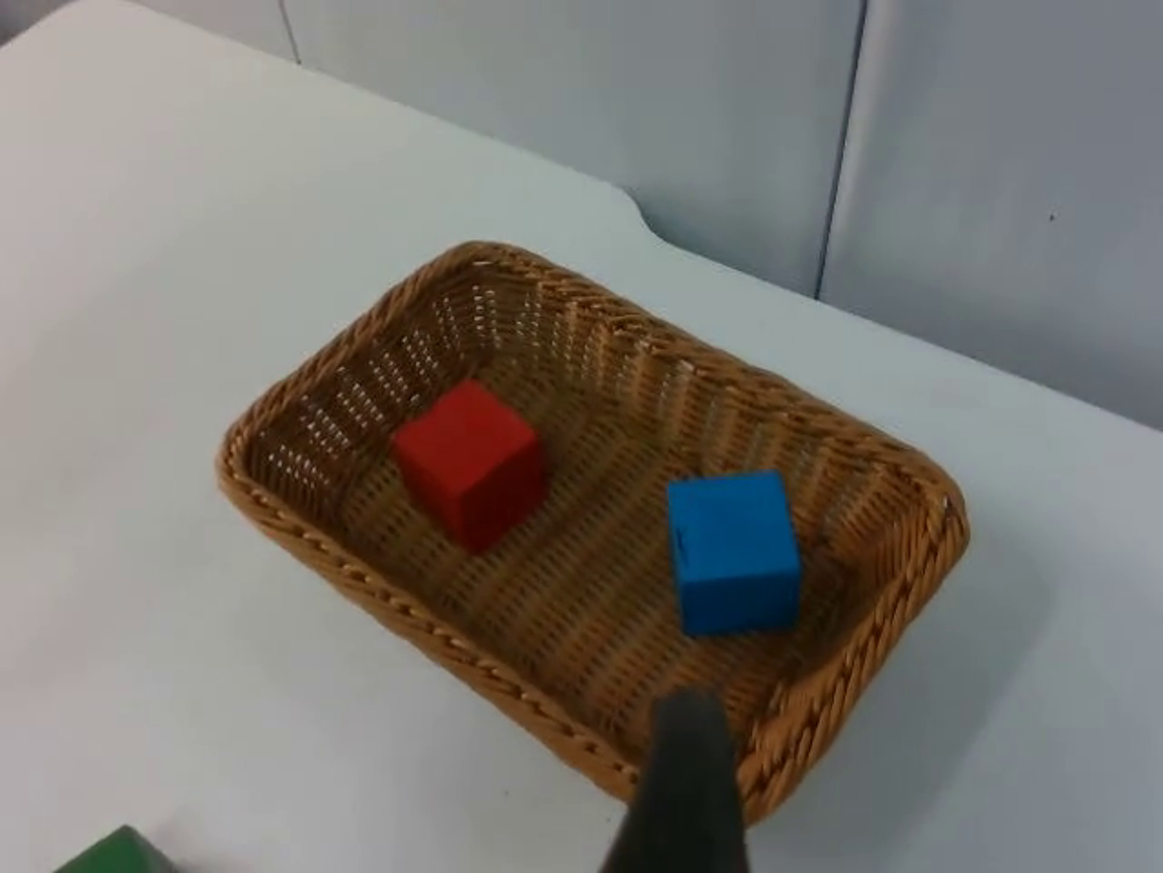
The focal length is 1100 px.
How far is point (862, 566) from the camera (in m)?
0.499
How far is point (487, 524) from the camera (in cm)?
51.2
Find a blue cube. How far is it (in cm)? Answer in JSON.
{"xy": [731, 551], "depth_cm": 45.4}
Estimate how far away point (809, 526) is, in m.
0.516
